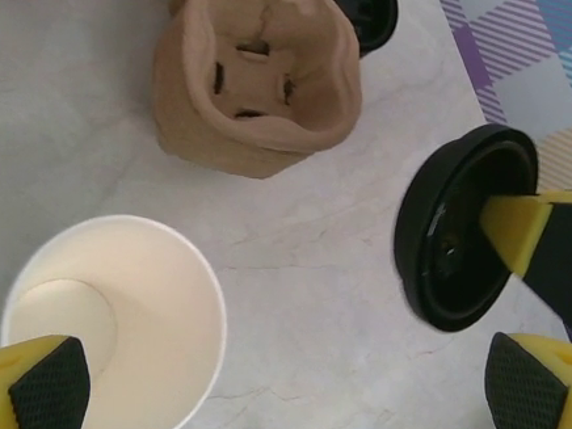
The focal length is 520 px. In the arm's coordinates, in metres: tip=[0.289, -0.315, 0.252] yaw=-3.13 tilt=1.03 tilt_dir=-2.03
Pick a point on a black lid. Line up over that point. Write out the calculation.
Black lid: at (454, 276)
Where the gripper would land: (12, 380)
Gap right in the image: about 0.141 m
Gap up in the image: about 0.042 m
Image right, in the arm's axes = (cos(yaw), sin(yaw)) = (cos(-3.13), sin(-3.13)) = (-1.000, -0.012)
Image up, in the arm's axes = (-sin(yaw), cos(yaw)) = (0.012, -1.000)
Move = gap right * image right + gap up * image up = 0.141 * (-1.000, -0.012) + 0.042 * (0.012, -1.000) = (-0.140, -0.044) m
Goal = tip + move = (0.289, -0.315) + (-0.140, -0.044) = (0.149, -0.359) m
Length of the move = sqrt((-0.140)^2 + (-0.044)^2) = 0.147 m
Lined up already (within 0.02 m)? 0.147 >= 0.02, so no
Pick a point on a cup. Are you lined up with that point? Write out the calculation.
Cup: at (120, 282)
Where the gripper would land: (12, 380)
Gap right in the image: about 0.039 m
Gap up in the image: about 0.050 m
Image right, in the arm's axes = (cos(yaw), sin(yaw)) = (cos(-3.13), sin(-3.13)) = (-1.000, -0.012)
Image up, in the arm's axes = (-sin(yaw), cos(yaw)) = (0.012, -1.000)
Move = gap right * image right + gap up * image up = 0.039 * (-1.000, -0.012) + 0.050 * (0.012, -1.000) = (-0.038, -0.050) m
Goal = tip + move = (0.289, -0.315) + (-0.038, -0.050) = (0.251, -0.365) m
Length of the move = sqrt((-0.038)^2 + (-0.050)^2) = 0.063 m
Lined up (within 0.02 m)? 0.063 >= 0.02, so no
